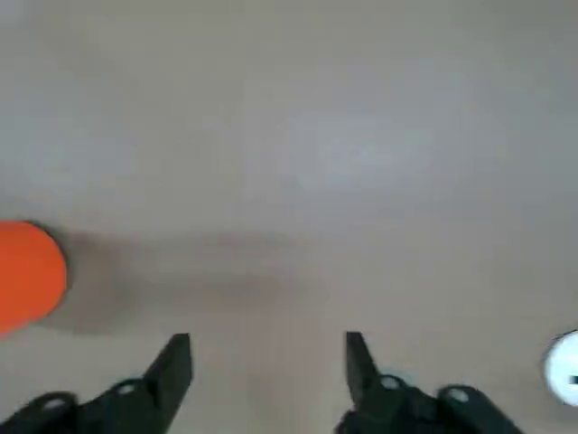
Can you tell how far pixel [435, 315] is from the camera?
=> about 609 millimetres
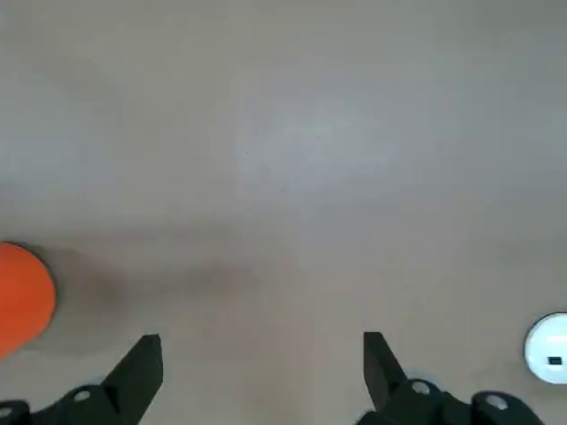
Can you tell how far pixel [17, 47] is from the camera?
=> about 550 millimetres
